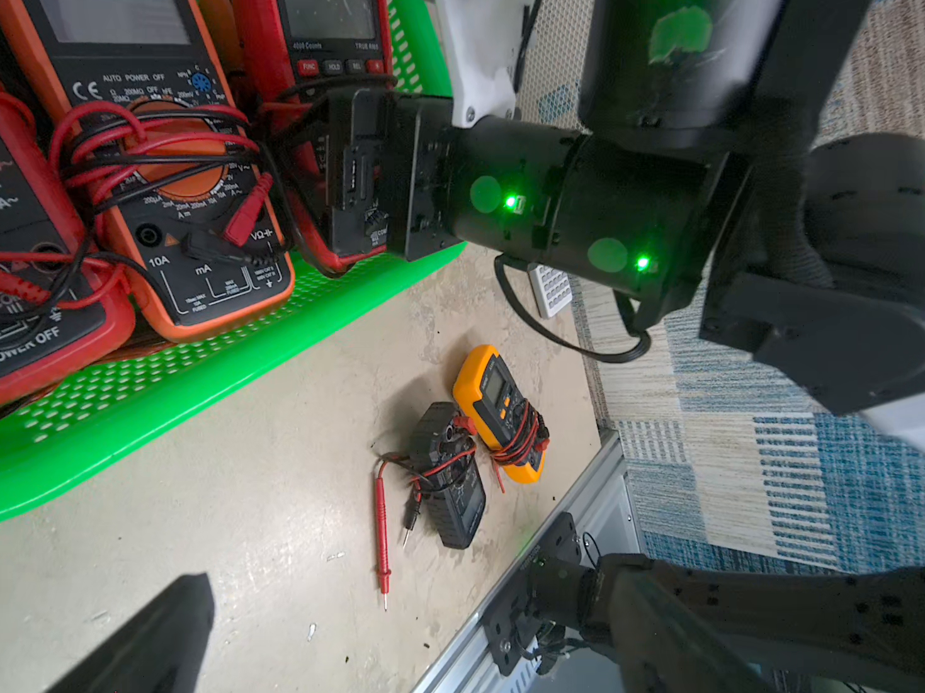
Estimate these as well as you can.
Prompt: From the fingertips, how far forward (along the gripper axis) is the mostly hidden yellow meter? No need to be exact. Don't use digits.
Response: twenty-nine centimetres

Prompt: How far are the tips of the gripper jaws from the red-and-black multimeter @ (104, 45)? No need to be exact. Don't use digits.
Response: twenty-three centimetres

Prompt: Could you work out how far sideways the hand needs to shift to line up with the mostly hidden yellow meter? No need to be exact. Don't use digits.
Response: right: nine centimetres

